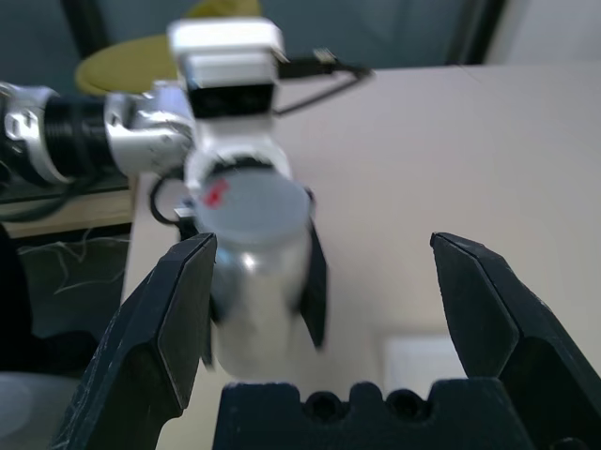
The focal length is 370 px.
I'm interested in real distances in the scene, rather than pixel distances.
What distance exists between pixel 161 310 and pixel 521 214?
1.529 ft

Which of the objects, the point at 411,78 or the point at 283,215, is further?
the point at 411,78

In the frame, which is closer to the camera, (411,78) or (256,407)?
(256,407)

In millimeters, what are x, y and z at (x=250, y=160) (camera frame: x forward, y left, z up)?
(225, 27, 39)

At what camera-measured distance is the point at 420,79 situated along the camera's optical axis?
75.2cm

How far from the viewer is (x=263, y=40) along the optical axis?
16.6 centimetres

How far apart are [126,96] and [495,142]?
52.8 cm

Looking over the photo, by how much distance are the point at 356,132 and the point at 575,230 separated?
12.30 inches

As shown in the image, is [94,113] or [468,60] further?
[468,60]

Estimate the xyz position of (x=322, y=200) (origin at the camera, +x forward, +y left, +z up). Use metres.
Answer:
(0.444, -0.034, 0.029)

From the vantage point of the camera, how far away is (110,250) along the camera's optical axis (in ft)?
3.864

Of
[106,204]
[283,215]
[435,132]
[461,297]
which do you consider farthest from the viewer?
[106,204]

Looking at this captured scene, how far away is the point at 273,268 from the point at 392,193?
332 mm

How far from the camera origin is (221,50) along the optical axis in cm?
16.4

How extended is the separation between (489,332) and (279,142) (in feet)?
1.598

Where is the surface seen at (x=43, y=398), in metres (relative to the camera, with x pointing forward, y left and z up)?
(0.413, 0.282, -0.198)

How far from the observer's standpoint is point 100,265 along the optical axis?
113.1 cm

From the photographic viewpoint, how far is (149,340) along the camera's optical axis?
75mm

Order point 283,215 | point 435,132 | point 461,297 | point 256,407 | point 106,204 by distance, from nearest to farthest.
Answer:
point 256,407 < point 461,297 < point 283,215 < point 435,132 < point 106,204

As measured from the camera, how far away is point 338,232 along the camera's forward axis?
15.83 inches

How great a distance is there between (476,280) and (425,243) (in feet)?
1.028

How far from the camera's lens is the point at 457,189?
46.8cm

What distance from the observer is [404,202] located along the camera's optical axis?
444 millimetres
